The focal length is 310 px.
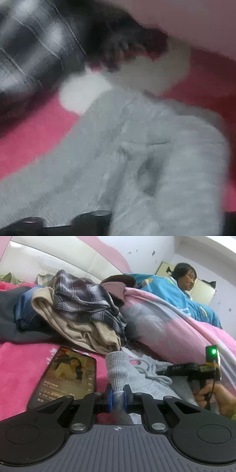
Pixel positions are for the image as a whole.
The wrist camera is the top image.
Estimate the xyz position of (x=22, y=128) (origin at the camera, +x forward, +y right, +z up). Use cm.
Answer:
(21.9, -6.8, -0.7)

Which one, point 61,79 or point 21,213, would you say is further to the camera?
point 61,79

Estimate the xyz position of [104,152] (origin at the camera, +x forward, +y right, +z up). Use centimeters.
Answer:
(14.6, -0.6, -1.6)

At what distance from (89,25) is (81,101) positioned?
9.1 cm

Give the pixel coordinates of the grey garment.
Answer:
(175, 173)

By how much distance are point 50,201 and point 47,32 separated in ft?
0.553

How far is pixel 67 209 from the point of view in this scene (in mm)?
132

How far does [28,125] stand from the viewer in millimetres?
219

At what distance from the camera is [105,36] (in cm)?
26.8

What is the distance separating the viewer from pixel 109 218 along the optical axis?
0.322 ft

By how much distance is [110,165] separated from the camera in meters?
0.138

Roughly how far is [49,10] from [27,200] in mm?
188

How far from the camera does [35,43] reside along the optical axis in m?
0.259

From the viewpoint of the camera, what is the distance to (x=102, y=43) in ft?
0.852

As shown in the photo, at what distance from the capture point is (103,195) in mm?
130

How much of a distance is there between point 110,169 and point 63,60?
0.460ft

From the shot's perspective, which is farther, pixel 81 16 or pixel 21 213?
pixel 81 16
